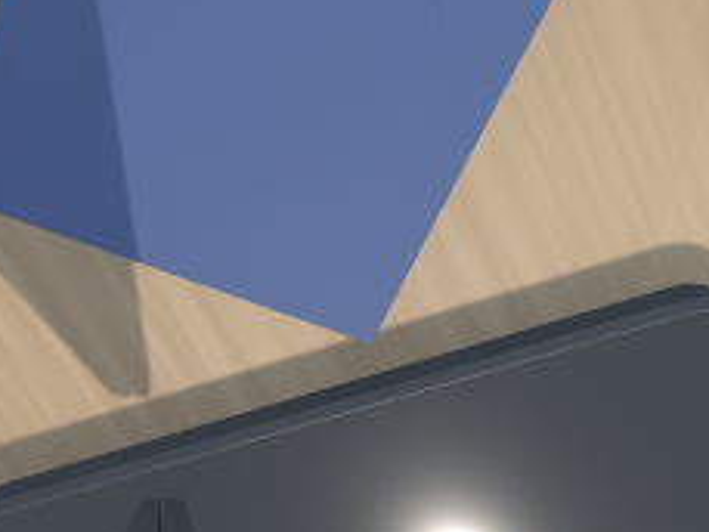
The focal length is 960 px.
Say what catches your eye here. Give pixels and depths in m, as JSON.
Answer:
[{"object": "phone", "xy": [438, 502], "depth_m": 0.176}, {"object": "tile", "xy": [249, 23], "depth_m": 0.136}]

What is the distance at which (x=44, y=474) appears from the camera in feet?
0.558

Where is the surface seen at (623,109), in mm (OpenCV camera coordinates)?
(41, -24, 157)

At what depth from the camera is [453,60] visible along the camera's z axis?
142 millimetres

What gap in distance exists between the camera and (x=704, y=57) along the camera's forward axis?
155 millimetres

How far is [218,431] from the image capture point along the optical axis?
0.168m

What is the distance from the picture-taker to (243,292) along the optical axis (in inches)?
6.05

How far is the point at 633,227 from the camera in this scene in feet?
0.545

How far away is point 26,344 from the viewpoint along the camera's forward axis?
0.529ft

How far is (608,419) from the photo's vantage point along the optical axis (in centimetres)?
17.2
